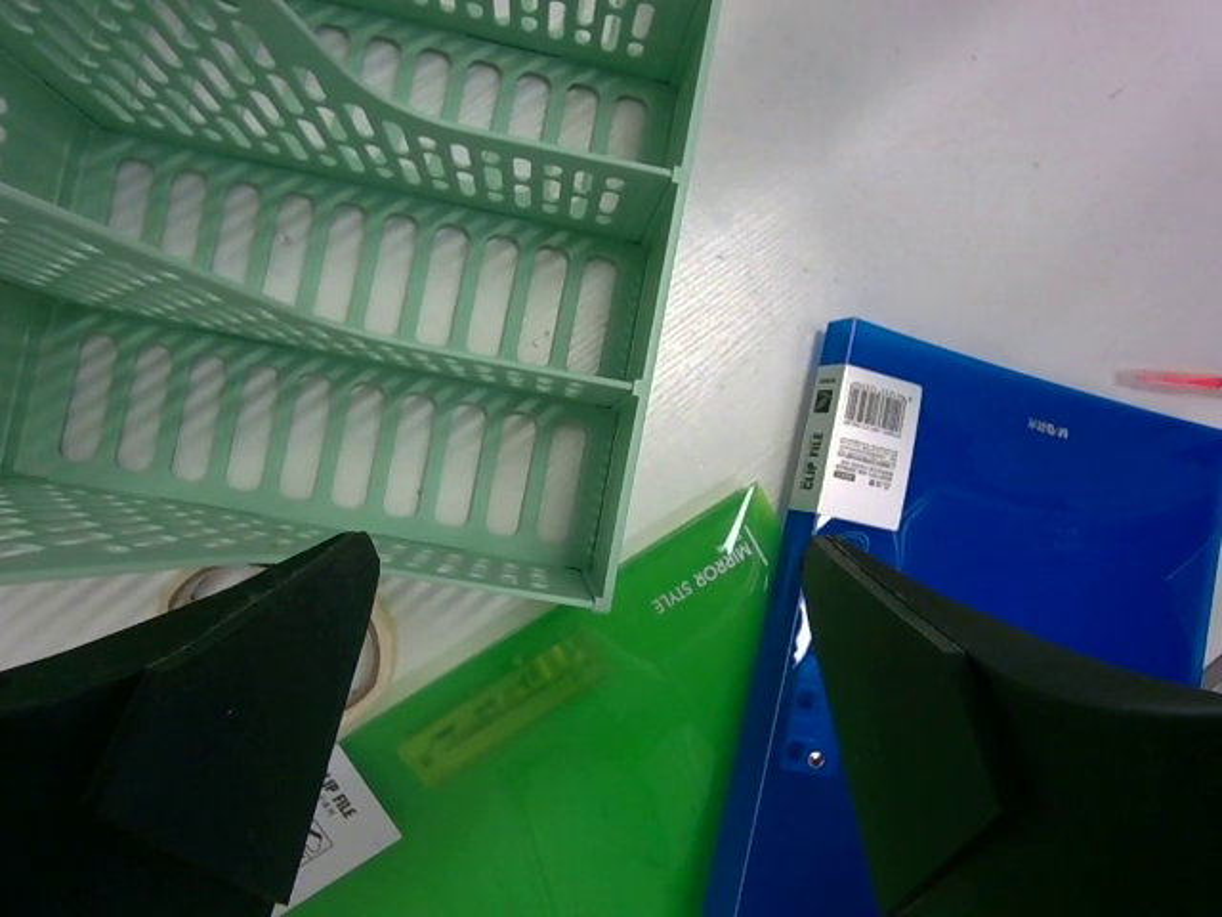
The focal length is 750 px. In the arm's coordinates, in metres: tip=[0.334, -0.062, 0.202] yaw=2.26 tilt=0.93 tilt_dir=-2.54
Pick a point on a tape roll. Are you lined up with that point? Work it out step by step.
Tape roll: pixel (375, 667)
Where the gripper would land, going straight down: (555, 522)
Error right in the image ≈ -0.082 m
Error up in the image ≈ -0.066 m
Image right, in the arm's axes = (cos(yaw), sin(yaw)) = (cos(2.26), sin(2.26)) = (-0.636, 0.772)
Image up, in the arm's axes = (-sin(yaw), cos(yaw)) = (-0.772, -0.636)
Move = error right × image right + error up × image up = -0.082 × (-0.636, 0.772) + (-0.066) × (-0.772, -0.636) = (0.103, -0.021) m
Target = tip + move = (0.334, -0.062) + (0.103, -0.021) = (0.437, -0.083) m
Distance to move = √(0.103² + (-0.021)²) = 0.105 m
Lined up (within 0.02 m)? 0.105 ≥ 0.02, so no
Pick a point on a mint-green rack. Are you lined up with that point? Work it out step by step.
Mint-green rack: pixel (363, 237)
Where the gripper would land, going straight down: (555, 522)
Error right in the image ≈ -0.088 m
Error up in the image ≈ 0.131 m
Image right, in the arm's axes = (cos(yaw), sin(yaw)) = (cos(2.26), sin(2.26)) = (-0.636, 0.772)
Image up, in the arm's axes = (-sin(yaw), cos(yaw)) = (-0.772, -0.636)
Move = error right × image right + error up × image up = -0.088 × (-0.636, 0.772) + 0.131 × (-0.772, -0.636) = (-0.045, -0.151) m
Target = tip + move = (0.334, -0.062) + (-0.045, -0.151) = (0.289, -0.213) m
Distance to move = √((-0.045)² + (-0.151)²) = 0.158 m
Lined up (within 0.02 m)? 0.158 ≥ 0.02, so no
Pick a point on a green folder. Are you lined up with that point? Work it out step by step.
Green folder: pixel (548, 782)
Where the gripper would land, going straight down: (555, 522)
Error right in the image ≈ -0.003 m
Error up in the image ≈ -0.120 m
Image right, in the arm's axes = (cos(yaw), sin(yaw)) = (cos(2.26), sin(2.26)) = (-0.636, 0.772)
Image up, in the arm's axes = (-sin(yaw), cos(yaw)) = (-0.772, -0.636)
Move = error right × image right + error up × image up = -0.003 × (-0.636, 0.772) + (-0.120) × (-0.772, -0.636) = (0.095, 0.074) m
Target = tip + move = (0.334, -0.062) + (0.095, 0.074) = (0.429, 0.012) m
Distance to move = √(0.095² + 0.074²) = 0.120 m
Lined up (within 0.02 m)? 0.120 ≥ 0.02, so no
